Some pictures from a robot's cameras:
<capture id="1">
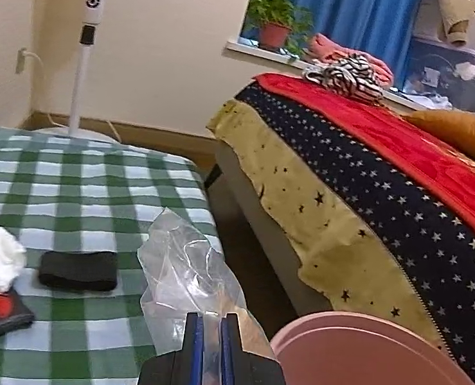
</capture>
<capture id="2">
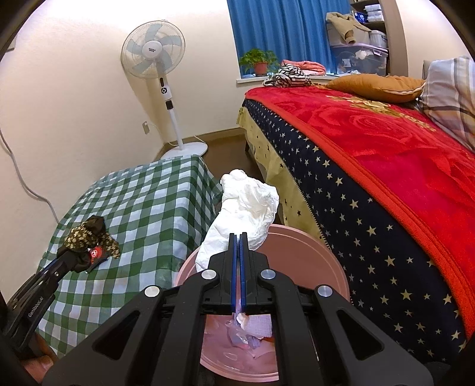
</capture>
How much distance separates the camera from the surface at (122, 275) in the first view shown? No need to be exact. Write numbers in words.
Thirteen inches.

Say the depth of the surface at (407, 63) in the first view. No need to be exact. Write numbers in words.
Ninety-six inches.

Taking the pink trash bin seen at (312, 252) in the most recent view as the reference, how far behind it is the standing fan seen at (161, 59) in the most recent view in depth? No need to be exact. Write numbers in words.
Twenty-four inches.

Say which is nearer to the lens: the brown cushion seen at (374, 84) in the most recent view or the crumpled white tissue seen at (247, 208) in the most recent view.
The crumpled white tissue.

